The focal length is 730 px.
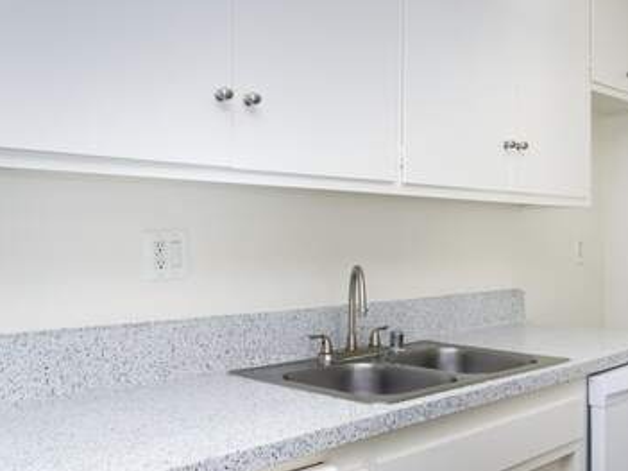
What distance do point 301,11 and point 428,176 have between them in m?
0.56

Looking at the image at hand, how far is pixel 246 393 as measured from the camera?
1.56m

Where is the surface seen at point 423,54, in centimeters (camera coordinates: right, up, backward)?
(28, 47, -191)

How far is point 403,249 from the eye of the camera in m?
2.37

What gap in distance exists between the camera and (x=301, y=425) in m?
1.28

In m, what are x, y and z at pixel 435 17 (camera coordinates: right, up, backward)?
(0.32, 0.57, -1.94)

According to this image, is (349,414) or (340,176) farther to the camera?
(340,176)

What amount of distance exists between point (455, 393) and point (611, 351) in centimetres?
77

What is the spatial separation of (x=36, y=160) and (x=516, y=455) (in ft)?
4.01

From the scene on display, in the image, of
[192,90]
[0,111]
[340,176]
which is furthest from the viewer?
[340,176]

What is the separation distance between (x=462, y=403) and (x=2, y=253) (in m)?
0.99

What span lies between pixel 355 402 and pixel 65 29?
0.85 metres

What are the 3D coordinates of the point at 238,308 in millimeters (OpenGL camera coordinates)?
(-189, -189, -1894)

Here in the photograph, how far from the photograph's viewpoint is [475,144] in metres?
2.07

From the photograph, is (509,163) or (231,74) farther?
(509,163)

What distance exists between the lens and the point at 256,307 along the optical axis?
76.2 inches

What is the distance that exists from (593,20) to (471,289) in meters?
1.04

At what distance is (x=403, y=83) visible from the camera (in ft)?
6.09

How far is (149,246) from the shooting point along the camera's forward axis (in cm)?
172

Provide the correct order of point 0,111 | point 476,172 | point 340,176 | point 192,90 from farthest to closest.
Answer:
point 476,172
point 340,176
point 192,90
point 0,111

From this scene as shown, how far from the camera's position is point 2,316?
151 centimetres

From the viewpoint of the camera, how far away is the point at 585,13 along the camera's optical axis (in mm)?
2510
